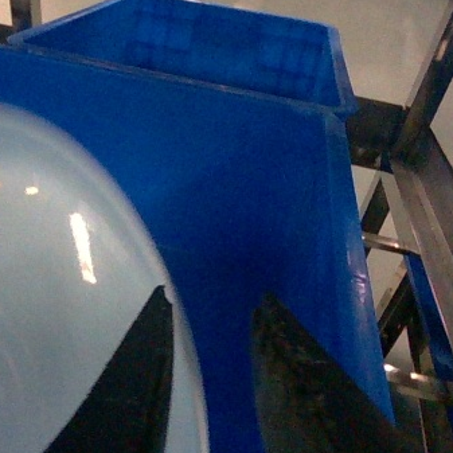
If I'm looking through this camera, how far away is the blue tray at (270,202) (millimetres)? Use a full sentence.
The camera's distance to the blue tray at (270,202) comes out to 457 millimetres.

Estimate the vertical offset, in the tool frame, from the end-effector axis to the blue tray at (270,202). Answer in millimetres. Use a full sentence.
In the gripper frame, the vertical correction needed to align with the blue tray at (270,202) is 175 millimetres down.

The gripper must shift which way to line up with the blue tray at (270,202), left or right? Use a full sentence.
Horizontally, the blue tray at (270,202) is offset from the gripper to the right.

